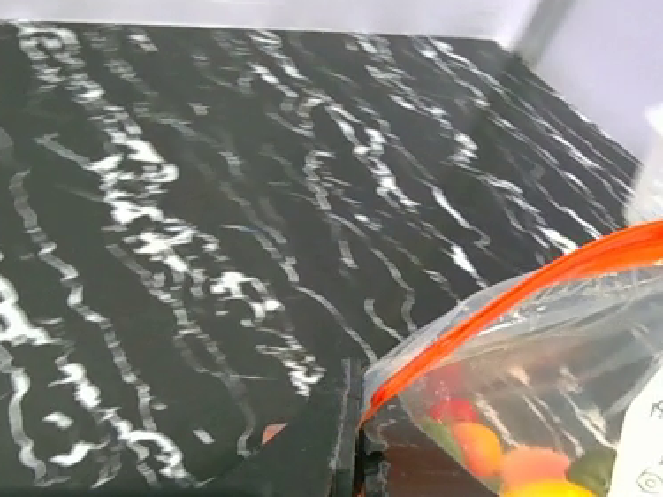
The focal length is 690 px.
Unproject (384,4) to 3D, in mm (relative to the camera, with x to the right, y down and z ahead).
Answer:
(61, -277, 802)

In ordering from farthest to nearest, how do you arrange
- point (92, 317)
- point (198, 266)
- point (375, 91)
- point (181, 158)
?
1. point (375, 91)
2. point (181, 158)
3. point (198, 266)
4. point (92, 317)

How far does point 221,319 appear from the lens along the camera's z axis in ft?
1.355

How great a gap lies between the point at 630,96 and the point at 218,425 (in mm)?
742

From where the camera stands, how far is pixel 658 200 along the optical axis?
629 millimetres

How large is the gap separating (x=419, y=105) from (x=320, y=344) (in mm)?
374

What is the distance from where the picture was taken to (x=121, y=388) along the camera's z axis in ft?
1.168

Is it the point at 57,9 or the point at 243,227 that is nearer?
the point at 243,227

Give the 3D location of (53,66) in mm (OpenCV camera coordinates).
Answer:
(-214, -140, 554)

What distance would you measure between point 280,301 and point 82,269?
11.9cm

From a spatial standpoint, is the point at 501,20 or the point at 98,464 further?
the point at 501,20

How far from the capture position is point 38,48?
56.6 cm

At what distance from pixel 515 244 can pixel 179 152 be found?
0.924ft

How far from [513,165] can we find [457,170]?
7.9 cm

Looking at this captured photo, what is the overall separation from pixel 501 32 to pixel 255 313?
0.685 meters

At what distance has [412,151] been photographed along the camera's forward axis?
0.641 m

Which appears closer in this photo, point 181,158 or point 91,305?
point 91,305

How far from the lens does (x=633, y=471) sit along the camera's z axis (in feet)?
0.636

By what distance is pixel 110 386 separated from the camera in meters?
0.355

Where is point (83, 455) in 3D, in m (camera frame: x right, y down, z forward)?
(-0.116, 0.097, 0.322)

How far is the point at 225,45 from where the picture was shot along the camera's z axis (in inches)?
26.52

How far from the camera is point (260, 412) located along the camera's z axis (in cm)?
37.2

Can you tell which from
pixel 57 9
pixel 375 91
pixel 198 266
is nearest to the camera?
pixel 198 266
